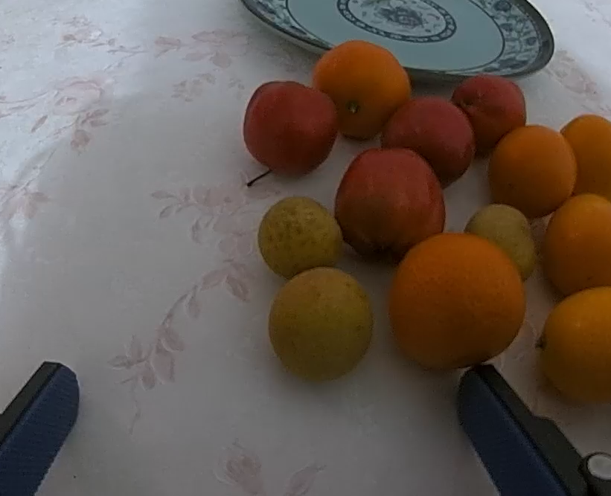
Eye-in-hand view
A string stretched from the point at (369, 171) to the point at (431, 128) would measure 0.030m.
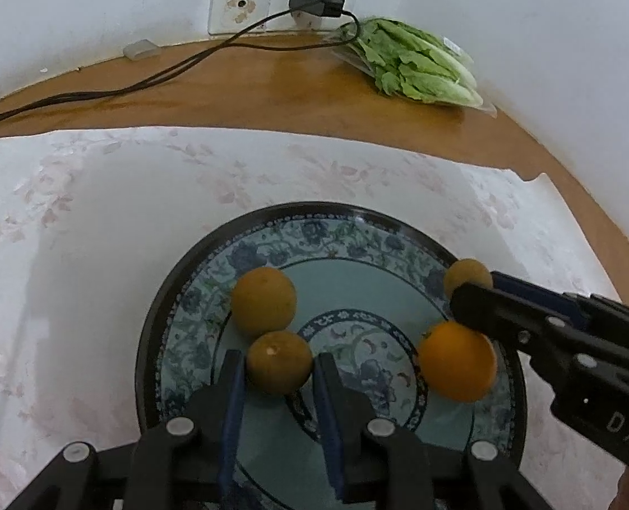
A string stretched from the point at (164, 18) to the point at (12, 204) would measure 0.289m.
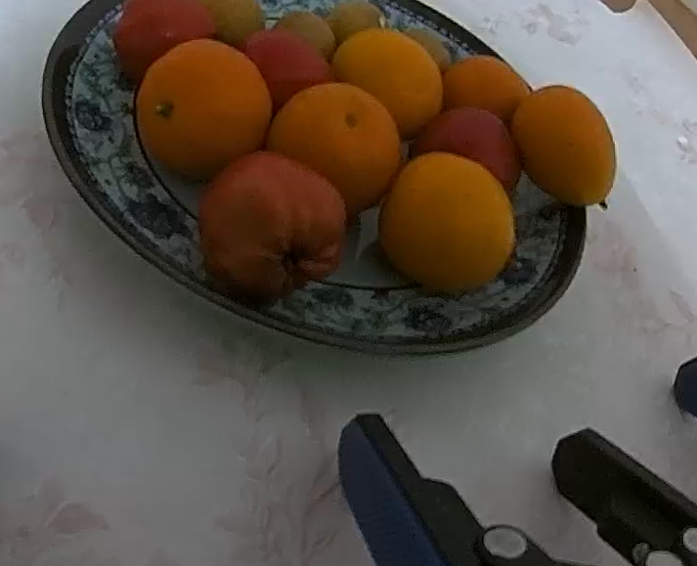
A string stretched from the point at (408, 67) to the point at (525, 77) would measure 0.116m.
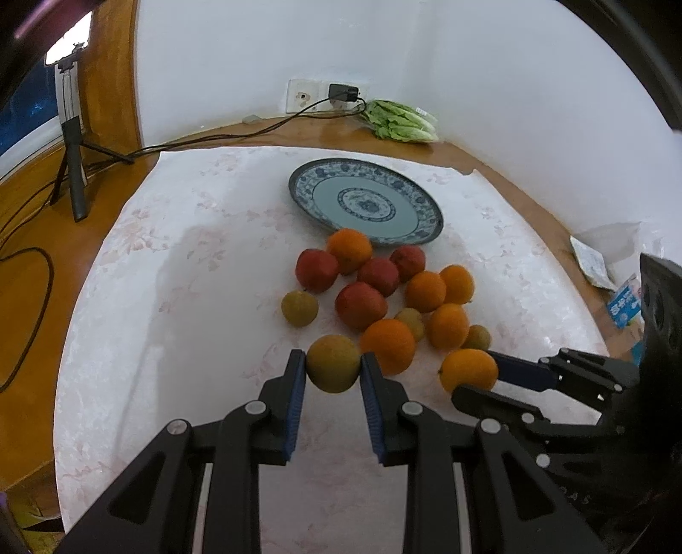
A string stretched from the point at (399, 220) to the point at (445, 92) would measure 0.644m.
